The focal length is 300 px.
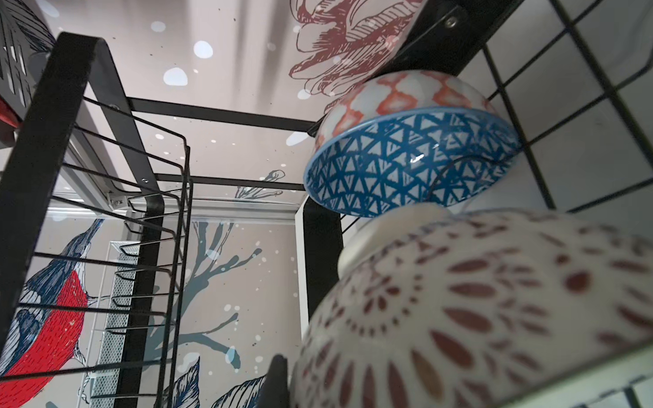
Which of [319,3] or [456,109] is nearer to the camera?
[456,109]

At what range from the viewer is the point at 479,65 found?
7.34 inches

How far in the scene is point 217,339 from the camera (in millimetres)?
612

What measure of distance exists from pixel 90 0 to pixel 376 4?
0.296 m

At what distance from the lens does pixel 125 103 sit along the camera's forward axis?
0.178m

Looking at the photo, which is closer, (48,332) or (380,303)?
(380,303)

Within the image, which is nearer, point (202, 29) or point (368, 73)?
point (202, 29)

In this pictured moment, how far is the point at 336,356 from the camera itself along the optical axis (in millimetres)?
63

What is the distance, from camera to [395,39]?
35.7 centimetres

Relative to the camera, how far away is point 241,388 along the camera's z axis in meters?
0.597

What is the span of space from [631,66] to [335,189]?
149mm

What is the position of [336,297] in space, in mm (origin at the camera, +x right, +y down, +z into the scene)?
(2, 22, 75)

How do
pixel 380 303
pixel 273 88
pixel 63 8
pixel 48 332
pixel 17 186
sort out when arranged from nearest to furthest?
pixel 380 303
pixel 17 186
pixel 63 8
pixel 273 88
pixel 48 332

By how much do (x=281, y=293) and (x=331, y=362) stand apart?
2.145 feet

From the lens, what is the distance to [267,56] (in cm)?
36.5

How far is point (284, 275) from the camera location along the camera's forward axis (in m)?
0.705

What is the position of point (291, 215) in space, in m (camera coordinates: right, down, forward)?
(-0.090, 0.026, 0.739)

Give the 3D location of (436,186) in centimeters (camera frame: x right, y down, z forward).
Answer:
(7.8, -1.2, 22.4)

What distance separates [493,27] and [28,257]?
239 mm

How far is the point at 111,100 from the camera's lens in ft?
0.566

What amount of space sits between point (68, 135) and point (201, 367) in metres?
0.593

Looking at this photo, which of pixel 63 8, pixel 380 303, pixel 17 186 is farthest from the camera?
pixel 63 8

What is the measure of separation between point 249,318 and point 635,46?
663 millimetres
